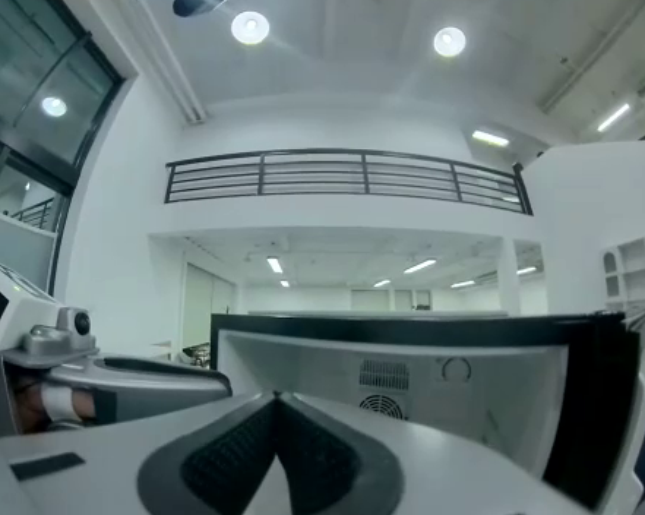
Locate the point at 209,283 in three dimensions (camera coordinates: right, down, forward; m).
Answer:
(-2.877, 0.622, 5.136)

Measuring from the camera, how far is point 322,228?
2.882 m

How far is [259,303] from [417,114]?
6210mm

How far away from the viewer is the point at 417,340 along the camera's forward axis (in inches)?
6.58

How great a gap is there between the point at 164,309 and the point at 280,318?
3884 mm

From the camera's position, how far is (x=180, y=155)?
3.257 meters

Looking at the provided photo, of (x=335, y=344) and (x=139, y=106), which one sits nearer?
(x=335, y=344)

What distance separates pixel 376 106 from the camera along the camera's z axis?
3798 millimetres

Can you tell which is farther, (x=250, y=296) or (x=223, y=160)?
(x=250, y=296)

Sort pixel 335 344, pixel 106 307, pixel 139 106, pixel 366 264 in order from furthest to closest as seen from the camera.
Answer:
1. pixel 366 264
2. pixel 139 106
3. pixel 106 307
4. pixel 335 344

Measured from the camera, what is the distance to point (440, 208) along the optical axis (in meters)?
3.081

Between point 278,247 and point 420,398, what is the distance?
4.161 metres

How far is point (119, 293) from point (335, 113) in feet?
14.524

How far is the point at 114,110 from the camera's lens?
1868 millimetres

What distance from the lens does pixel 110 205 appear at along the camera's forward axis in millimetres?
1907

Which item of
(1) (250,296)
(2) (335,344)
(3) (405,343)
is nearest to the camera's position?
(3) (405,343)

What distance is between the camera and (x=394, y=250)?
4233 mm

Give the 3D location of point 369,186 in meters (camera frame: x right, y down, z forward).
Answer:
(0.694, -1.036, 3.235)

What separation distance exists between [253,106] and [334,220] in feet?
9.176

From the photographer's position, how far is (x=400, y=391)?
1.082 ft

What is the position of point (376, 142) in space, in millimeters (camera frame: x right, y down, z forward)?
(932, -1902, 3554)

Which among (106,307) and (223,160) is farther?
(223,160)

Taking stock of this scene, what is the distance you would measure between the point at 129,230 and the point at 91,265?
78.7cm
